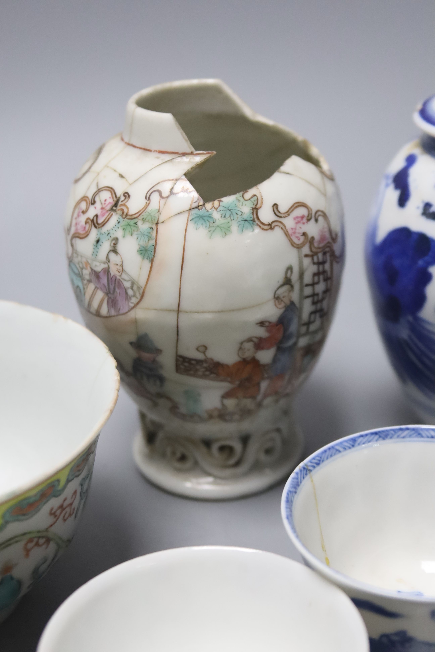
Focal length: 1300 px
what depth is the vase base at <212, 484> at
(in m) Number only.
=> 0.392
